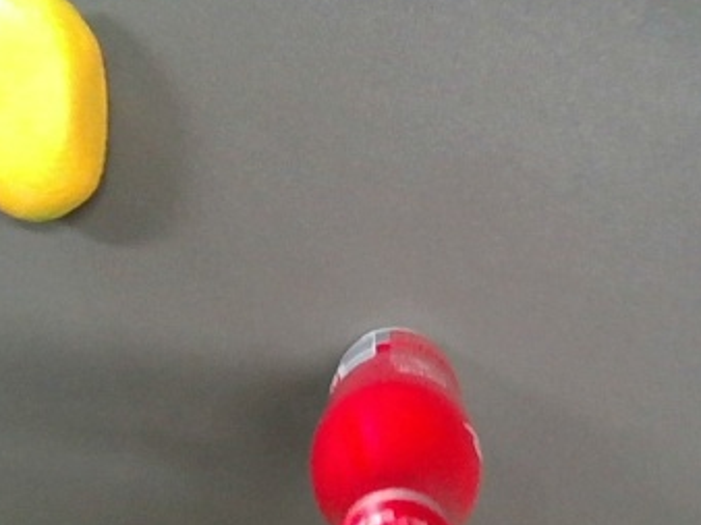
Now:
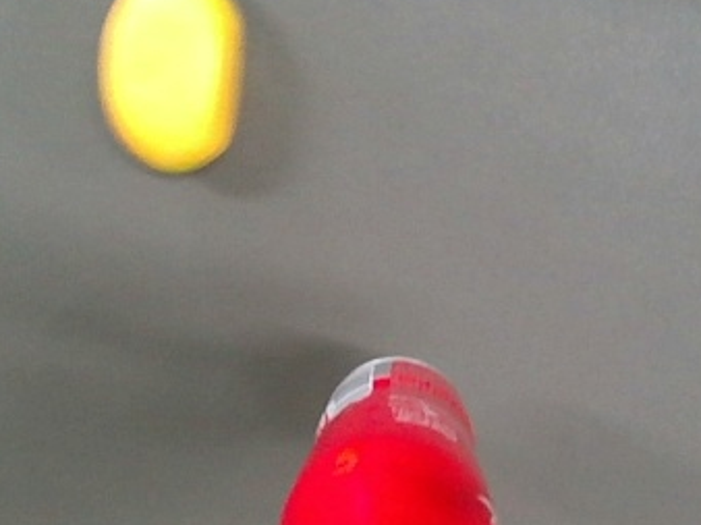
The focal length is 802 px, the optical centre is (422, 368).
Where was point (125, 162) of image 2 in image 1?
out of view
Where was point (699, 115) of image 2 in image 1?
[634, 100]
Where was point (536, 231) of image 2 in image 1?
[465, 250]
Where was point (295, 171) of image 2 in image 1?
[181, 208]
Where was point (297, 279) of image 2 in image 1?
[197, 331]
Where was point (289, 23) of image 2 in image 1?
[156, 42]
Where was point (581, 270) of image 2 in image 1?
[523, 290]
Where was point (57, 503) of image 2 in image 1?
out of view
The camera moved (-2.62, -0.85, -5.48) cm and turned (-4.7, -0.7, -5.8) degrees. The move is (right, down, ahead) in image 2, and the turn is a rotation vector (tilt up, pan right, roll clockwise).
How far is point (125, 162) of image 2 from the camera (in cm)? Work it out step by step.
Same point in image 1: out of view, so can't triangulate
Depth ≈ 37.2 cm
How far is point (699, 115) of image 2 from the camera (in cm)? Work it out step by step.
Same point in image 1: (634, 100)
Lens distortion: small
Corrected for the turn = (634, 100) rotated by (4.7, 0.7, 5.8) degrees = (682, 48)
Parallax in y = 48 - 115 = -67 px
Pixels from centre = 48 - 368 = -320 px
Depth = (focal length · move down - pixels from centre · move ahead) / parallax = (802 · (-0.85) - (-320) · (-5.48)) / (-67) = (-681.7 - 1753.6) / (-67) = -2435.3 / (-67) = 36.3 cm
